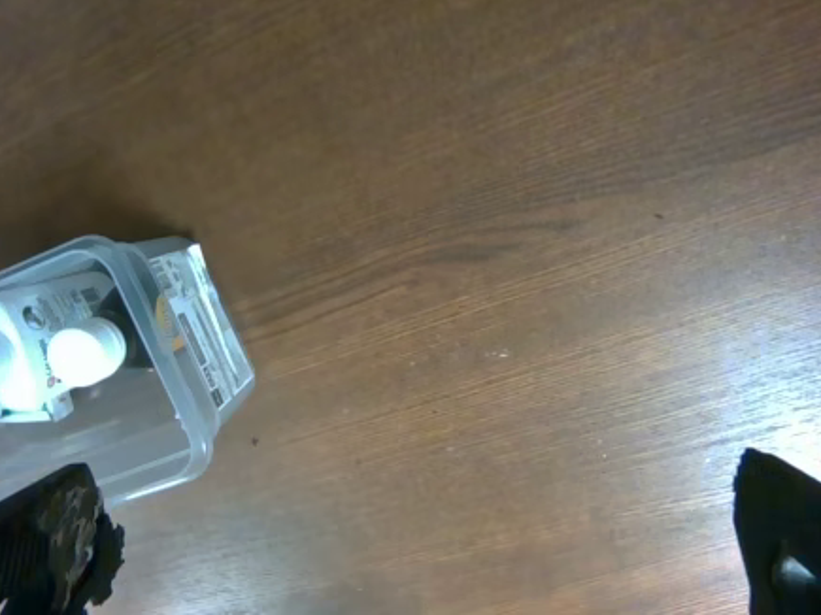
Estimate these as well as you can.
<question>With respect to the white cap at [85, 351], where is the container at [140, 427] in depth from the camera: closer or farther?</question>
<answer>farther</answer>
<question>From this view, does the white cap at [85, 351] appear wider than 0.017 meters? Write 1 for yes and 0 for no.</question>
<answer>1</answer>
